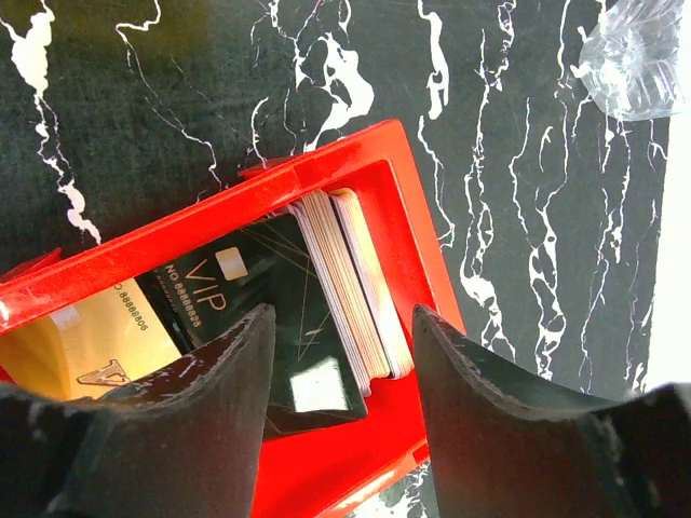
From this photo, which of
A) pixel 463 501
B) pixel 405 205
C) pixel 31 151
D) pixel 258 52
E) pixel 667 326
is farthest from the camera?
pixel 667 326

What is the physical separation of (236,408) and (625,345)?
34.3cm

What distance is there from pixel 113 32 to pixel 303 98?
0.08 metres

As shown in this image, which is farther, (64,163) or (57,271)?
(64,163)

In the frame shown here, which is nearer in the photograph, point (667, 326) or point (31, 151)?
point (31, 151)

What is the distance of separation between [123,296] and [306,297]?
7.2cm

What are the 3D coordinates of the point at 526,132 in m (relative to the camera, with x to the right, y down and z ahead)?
(0.107, -0.080, 0.254)

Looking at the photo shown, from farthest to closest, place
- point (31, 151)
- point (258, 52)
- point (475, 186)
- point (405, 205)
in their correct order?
point (475, 186)
point (258, 52)
point (31, 151)
point (405, 205)

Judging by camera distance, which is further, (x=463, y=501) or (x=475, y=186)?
(x=475, y=186)

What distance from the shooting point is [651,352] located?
1.145 feet

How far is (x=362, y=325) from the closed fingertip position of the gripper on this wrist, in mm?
26

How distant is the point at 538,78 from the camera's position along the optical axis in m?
0.25

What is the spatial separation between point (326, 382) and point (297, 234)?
0.06 m

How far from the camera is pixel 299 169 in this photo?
121mm

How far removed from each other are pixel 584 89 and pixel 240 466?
29.3 cm

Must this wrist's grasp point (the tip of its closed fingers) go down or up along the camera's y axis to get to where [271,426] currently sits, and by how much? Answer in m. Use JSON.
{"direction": "down", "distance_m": 0.046}

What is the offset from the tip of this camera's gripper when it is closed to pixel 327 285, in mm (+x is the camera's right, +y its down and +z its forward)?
(-7, -11, 16)

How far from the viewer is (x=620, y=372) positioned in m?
0.34

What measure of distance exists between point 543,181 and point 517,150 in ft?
0.10

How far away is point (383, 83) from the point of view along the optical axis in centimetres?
21.2

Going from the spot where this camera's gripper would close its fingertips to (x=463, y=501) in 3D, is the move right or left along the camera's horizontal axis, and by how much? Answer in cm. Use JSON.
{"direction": "right", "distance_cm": 2.4}

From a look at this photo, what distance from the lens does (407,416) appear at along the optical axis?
170mm

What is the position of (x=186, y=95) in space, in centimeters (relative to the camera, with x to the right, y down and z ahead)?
(-6.9, -7.1, 17.6)

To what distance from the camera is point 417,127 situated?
0.733ft

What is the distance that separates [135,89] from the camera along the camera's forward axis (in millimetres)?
168

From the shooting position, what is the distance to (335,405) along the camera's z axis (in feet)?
0.55

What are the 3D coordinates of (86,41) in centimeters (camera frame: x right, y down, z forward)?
(-10.0, -8.5, 15.9)
